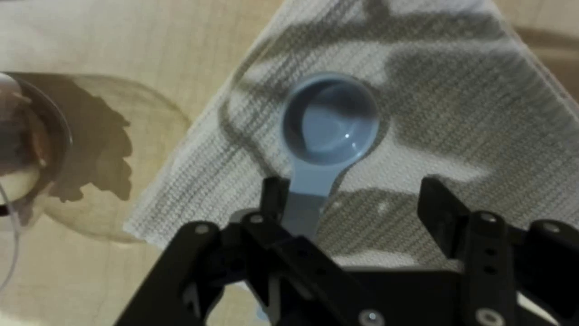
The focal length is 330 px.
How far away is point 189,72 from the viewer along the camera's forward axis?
5.91 inches

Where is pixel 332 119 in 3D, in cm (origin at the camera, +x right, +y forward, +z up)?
(1.8, 14.3, 1.9)

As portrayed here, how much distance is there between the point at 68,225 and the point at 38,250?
2.4 cm

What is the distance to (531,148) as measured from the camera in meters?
0.163

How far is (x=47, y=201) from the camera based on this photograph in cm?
16.9

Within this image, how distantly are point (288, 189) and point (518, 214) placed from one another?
12.6 centimetres

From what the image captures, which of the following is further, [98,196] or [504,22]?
[98,196]

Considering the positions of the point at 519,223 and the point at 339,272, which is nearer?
the point at 339,272

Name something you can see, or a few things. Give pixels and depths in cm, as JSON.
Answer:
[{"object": "grey-blue spoon", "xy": [312, 178], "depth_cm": 14.5}]

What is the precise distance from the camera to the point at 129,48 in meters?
0.144

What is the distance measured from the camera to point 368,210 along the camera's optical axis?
0.566ft

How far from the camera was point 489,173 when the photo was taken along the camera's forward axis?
0.168 meters

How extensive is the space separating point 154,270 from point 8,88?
0.327ft

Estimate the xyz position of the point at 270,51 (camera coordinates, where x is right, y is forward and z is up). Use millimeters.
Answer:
(-8, 129, 44)

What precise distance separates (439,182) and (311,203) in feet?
0.204

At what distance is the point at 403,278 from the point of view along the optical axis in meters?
0.093

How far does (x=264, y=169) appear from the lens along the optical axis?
0.508 feet
